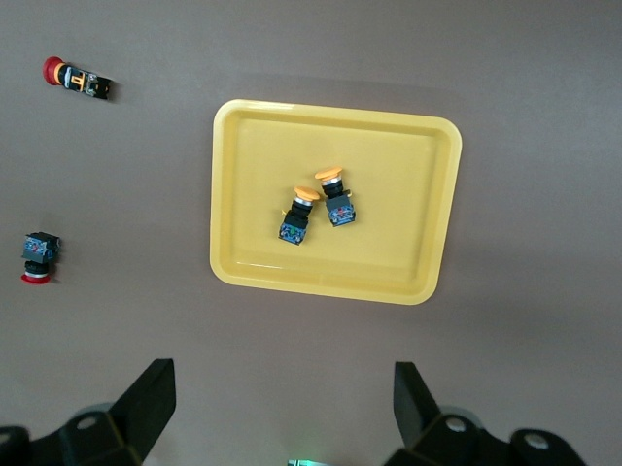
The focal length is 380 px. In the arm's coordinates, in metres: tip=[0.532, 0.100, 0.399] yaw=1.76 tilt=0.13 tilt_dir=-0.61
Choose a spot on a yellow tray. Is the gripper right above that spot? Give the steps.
Yellow tray: at (398, 159)
Where the gripper would land: (329, 218)
Error right in the picture ~ 0.099 m
Error up in the picture ~ 0.084 m
Picture right, in the arm's axes = (cos(yaw), sin(yaw)) = (cos(1.76), sin(1.76)) = (-0.188, 0.982)
Picture up, in the arm's axes = (-sin(yaw), cos(yaw)) = (-0.982, -0.188)
Move = error right * picture right + error up * picture up = 0.099 * (-0.188, 0.982) + 0.084 * (-0.982, -0.188) = (-0.101, 0.081) m
Goal = tip + move = (0.532, 0.100) + (-0.101, 0.081) = (0.431, 0.181) m
Length of the move = sqrt((-0.101)**2 + 0.081**2) = 0.129 m
Lined up (within 0.02 m)? 0.129 >= 0.02, so no
